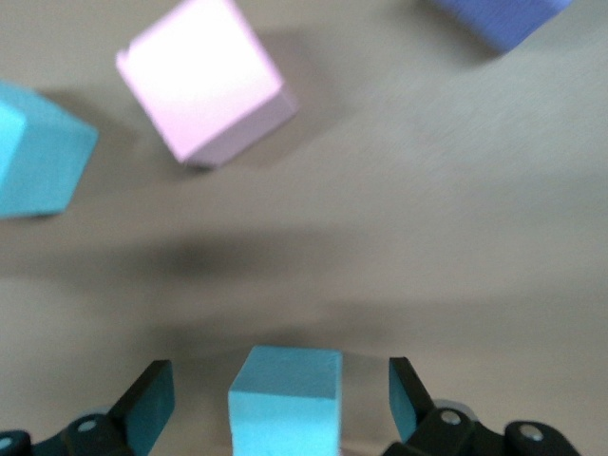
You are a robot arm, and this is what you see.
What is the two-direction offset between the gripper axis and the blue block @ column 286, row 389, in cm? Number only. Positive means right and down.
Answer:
(0.1, 3.0)
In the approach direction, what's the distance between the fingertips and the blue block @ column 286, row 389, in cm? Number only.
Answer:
3.0
